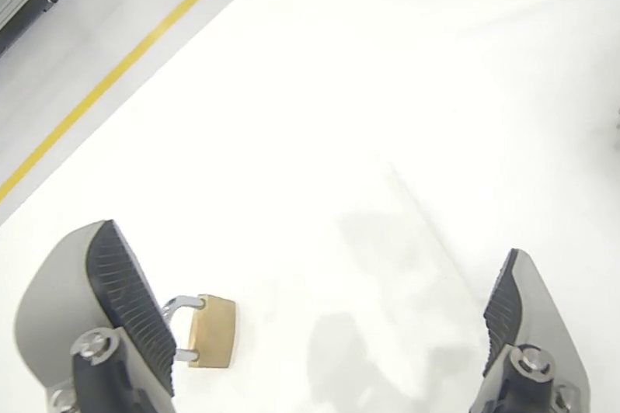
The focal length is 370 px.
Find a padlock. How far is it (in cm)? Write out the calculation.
Location: (213, 323)
Opposite edges: (198, 296), (198, 367)
Size in pixels = 367 - 296 = 71 px
Real size ~ 4.3 cm
Depth = focal length * real size / size in pixels = 370 * 4.3 / 71 = 22.4 cm
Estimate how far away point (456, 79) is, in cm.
25.9
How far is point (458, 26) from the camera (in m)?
0.273
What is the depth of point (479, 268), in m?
0.215
